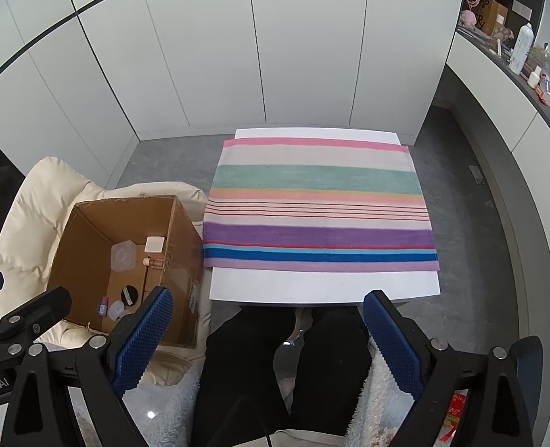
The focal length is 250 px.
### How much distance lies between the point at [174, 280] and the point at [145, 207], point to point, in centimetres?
17.5

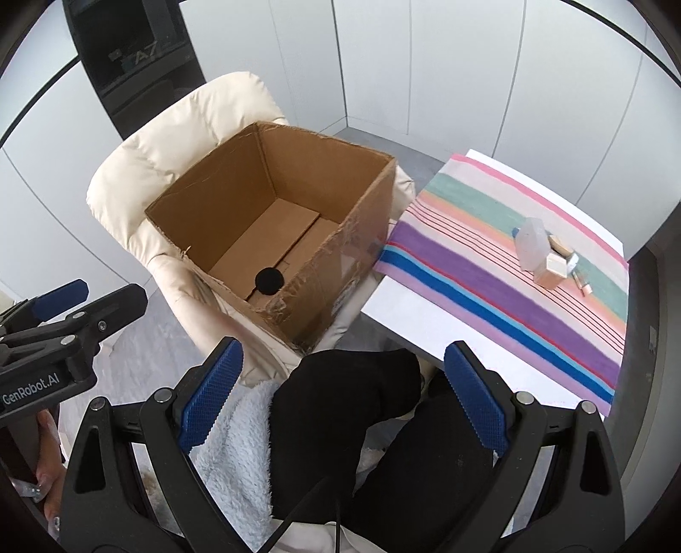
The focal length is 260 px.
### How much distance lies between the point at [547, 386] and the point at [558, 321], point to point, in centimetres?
12.1

